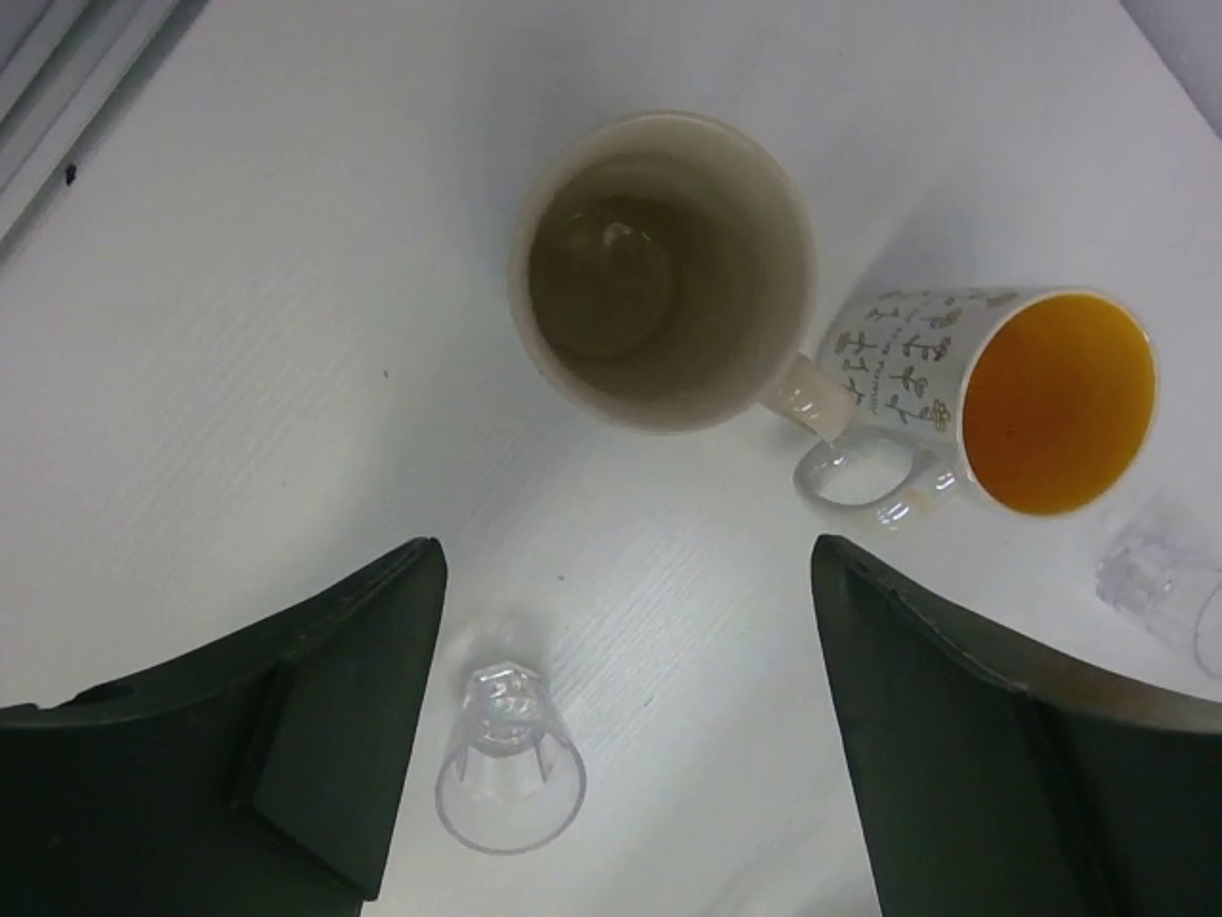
### If the arm must grab whichever item is horizontally nearer the right edge of the image, which does it take, the mug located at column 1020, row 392 or the cup?
the mug

### Ignoring the half of the frame that the mug is in, which half remains to look at, right or left?
left

